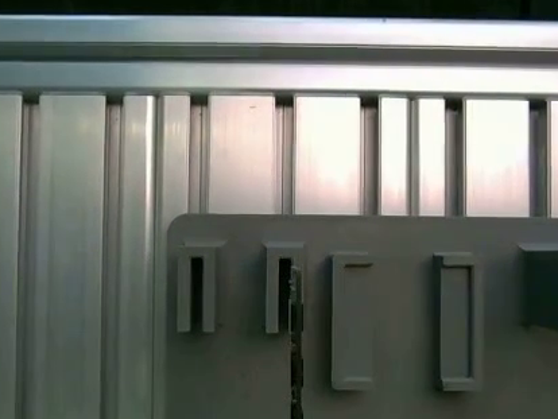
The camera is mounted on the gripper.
<question>Checking: how far is the spot at (85, 205) from my camera right now?</question>
<answer>24.3 cm.</answer>
<question>How far does the camera sit from the spot at (305, 202)?</question>
<answer>24.5 cm.</answer>
<question>What distance is the spot at (74, 325) from the camera at?</question>
<answer>23.8 cm.</answer>
<question>Quick one: depth of the spot at (148, 61)?</question>
<answer>25.2 cm.</answer>
<question>Guess how far the spot at (380, 307) is from the lens.</question>
<answer>23.8 cm.</answer>
<question>depth from camera for the spot at (520, 350)</question>
<answer>24.0 cm.</answer>
